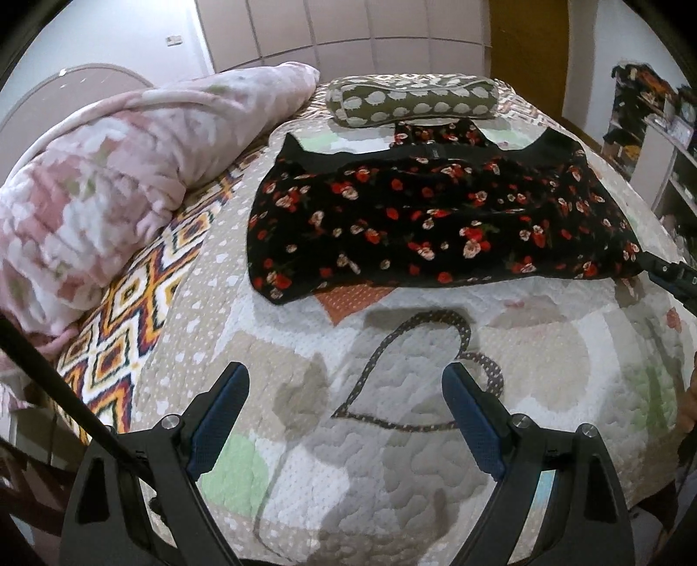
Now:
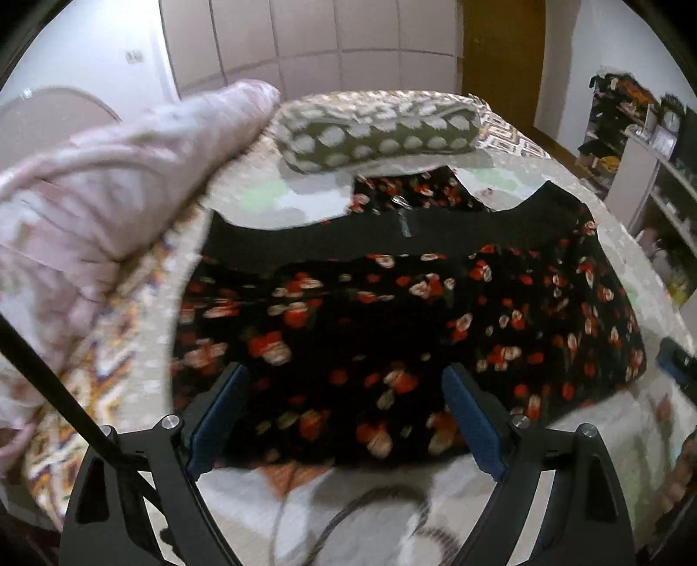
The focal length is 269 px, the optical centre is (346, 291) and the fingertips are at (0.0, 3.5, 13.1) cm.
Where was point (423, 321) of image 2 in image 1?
[450, 189]
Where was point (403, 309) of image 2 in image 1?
[436, 180]
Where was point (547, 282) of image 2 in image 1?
[545, 182]
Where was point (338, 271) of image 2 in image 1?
[388, 165]
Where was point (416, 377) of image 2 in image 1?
[447, 211]
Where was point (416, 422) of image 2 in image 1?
[450, 239]
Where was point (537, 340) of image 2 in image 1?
[537, 208]
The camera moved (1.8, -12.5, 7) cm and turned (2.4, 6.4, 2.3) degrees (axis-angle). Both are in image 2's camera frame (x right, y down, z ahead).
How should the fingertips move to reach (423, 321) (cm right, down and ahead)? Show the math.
In image 1: (450, 189)
Lens distortion: too large to triangulate
Estimated depth ≈ 20.3 cm
Right of the camera ≈ 6.0 cm
Down from the camera ≈ 2.3 cm
Offset = (right, down, depth) - fingertips = (6.0, 2.3, 20.3) - (0.0, 3.5, 13.1) = (6.0, -1.2, 7.2) cm
Would closing now pinch that exact spot? no
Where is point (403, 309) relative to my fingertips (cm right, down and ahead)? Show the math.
In image 1: (436, 180)
Lens distortion: too large to triangulate
Estimated depth ≈ 20.4 cm
Right of the camera = (x - centre x) × depth / focal length = (403 - 346) × 20.4 / 269 = 4.3 cm
Down from the camera = (y - centre y) × depth / focal length = (309 - 291) × 20.4 / 269 = 1.4 cm
Offset = (right, down, depth) - fingertips = (4.3, 1.4, 20.4) - (0.0, 3.5, 13.1) = (4.3, -2.1, 7.3) cm
Would closing now pinch that exact spot? no
